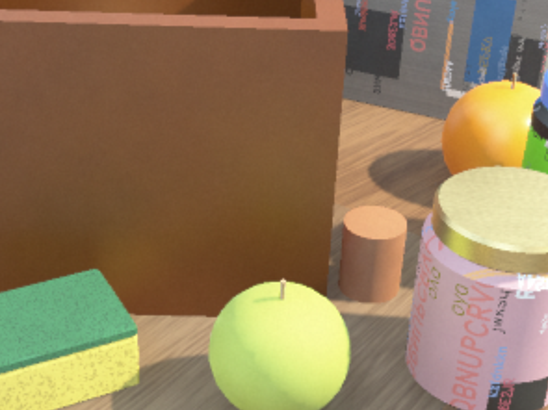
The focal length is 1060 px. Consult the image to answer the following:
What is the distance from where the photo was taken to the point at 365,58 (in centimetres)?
81.3

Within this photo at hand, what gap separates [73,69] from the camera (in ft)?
1.683

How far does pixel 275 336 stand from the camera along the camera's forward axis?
1.588ft

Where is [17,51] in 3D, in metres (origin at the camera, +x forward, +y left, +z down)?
(0.508, 0.121, -0.073)

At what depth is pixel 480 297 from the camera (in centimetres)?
48.8

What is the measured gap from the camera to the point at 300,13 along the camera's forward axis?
0.696 metres

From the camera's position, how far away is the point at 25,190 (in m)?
0.547

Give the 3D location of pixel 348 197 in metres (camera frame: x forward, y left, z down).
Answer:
(0.708, -0.049, -0.005)

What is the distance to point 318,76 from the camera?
51.6 cm

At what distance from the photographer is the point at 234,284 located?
1.899 ft

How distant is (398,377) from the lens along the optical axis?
551 millimetres

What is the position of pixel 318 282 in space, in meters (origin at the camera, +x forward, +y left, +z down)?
(0.579, -0.024, 0.043)
